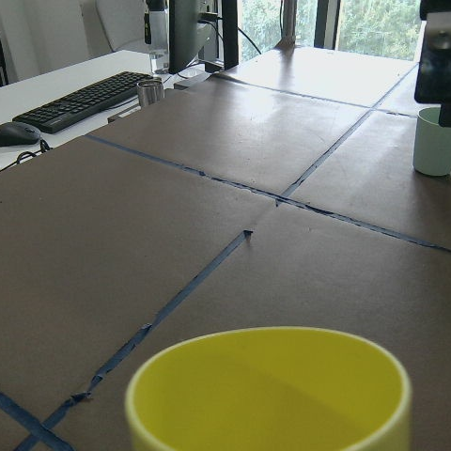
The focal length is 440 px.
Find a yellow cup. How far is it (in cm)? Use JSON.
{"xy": [263, 389], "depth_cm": 15.8}
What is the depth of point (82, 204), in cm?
59.5
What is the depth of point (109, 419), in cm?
34.1
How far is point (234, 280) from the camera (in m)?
0.470
